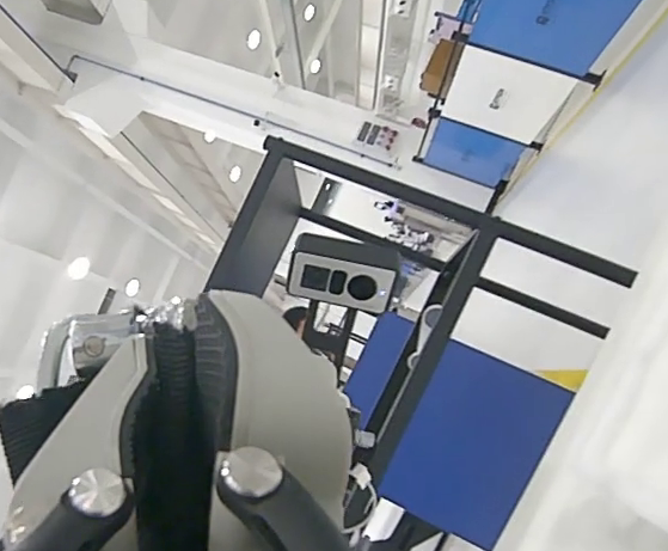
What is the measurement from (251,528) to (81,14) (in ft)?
14.528

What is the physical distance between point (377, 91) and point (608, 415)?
19.490ft

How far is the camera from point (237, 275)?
0.916 metres

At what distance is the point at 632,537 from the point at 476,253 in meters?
0.502

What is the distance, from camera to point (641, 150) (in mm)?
2899

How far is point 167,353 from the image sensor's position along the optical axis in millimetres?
116

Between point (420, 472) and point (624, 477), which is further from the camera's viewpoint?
point (420, 472)

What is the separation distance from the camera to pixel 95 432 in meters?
0.091

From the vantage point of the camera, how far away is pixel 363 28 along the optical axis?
6.202m

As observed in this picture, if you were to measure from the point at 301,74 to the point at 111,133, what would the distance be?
2.716 metres

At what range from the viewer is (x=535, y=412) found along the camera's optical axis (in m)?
1.981

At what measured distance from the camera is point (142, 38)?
3903mm

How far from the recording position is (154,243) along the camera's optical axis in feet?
19.292

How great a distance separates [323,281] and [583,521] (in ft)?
1.091

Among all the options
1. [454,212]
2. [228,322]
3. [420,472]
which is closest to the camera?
[228,322]

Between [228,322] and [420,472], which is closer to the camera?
[228,322]

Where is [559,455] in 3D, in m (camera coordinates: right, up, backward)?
(0.227, -0.185, -0.629)

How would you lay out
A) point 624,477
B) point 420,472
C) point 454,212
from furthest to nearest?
point 420,472 → point 454,212 → point 624,477

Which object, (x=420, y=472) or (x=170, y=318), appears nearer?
(x=170, y=318)

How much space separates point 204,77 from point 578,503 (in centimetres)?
390.5

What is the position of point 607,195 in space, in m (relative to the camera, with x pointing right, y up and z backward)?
(1.250, 0.368, -3.046)

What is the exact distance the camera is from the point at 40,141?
3.960 metres

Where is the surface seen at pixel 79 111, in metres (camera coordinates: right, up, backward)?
(-1.744, 1.145, -3.767)
